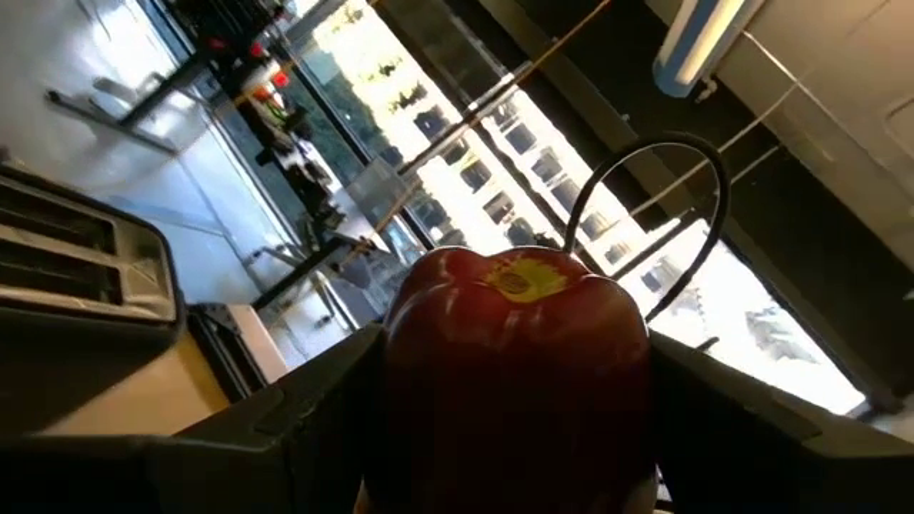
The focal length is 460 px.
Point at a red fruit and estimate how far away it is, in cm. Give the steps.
Position in the image: (516, 401)
Opposite edges: (384, 380), (647, 380)
Apparent span = 647 − 384 = 263 px
Physical span ≈ 4.8 cm
Distance = focal length × physical span / apparent span = 460 × 4.8 / 263 = 8.4 cm
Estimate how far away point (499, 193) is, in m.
3.946
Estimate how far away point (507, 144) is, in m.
3.972
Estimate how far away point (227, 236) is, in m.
2.796
